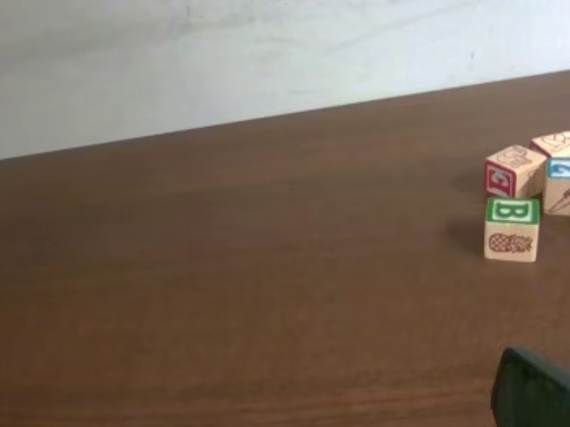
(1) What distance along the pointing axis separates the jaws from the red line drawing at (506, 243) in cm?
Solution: roughly 21.7 cm
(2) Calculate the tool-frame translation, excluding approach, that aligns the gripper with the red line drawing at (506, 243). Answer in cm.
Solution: 17.1 cm to the right / 10.4 cm down
